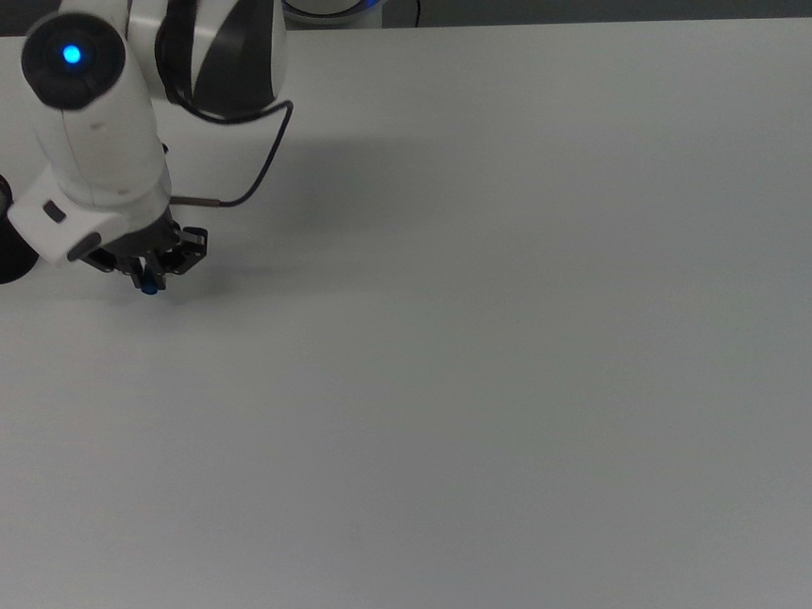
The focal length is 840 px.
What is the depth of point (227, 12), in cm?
62.3
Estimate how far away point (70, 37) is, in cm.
56.1
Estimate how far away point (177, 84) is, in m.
0.64
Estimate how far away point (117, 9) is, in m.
0.59
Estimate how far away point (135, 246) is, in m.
0.74
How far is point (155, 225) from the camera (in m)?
0.73
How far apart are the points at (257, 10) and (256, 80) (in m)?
0.05
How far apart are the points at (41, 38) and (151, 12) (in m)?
0.09
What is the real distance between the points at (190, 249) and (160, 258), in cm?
3.6
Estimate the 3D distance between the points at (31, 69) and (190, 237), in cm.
26.7
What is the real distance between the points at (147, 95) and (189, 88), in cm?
4.9
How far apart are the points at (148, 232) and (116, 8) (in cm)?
19.8
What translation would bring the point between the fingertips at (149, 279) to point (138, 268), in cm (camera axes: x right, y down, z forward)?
-0.6, -1.0, -2.1
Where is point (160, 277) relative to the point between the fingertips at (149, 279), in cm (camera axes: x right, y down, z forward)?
1.8, -0.1, -2.3
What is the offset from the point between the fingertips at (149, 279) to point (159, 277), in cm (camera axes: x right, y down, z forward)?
1.8, -0.1, -2.9
